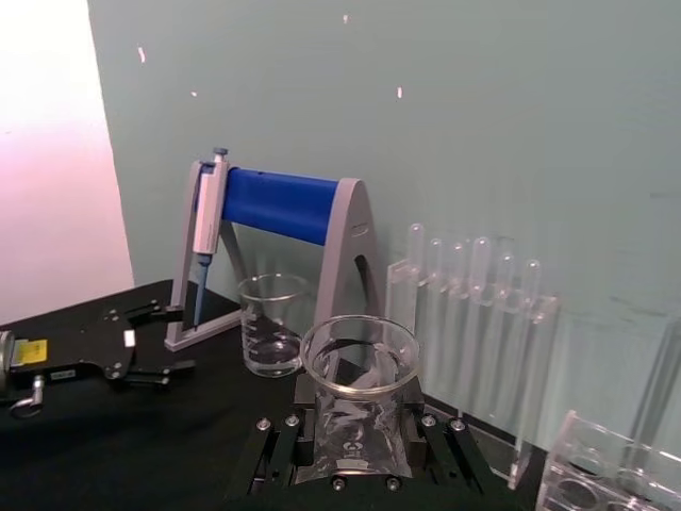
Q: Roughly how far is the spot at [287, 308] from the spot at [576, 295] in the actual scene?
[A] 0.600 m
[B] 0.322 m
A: B
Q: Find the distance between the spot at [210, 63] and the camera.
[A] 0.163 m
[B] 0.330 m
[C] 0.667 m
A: C
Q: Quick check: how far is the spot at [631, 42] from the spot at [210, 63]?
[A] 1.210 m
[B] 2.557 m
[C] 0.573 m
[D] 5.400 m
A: C
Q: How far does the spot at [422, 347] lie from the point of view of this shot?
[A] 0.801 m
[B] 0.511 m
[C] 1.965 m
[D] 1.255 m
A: B
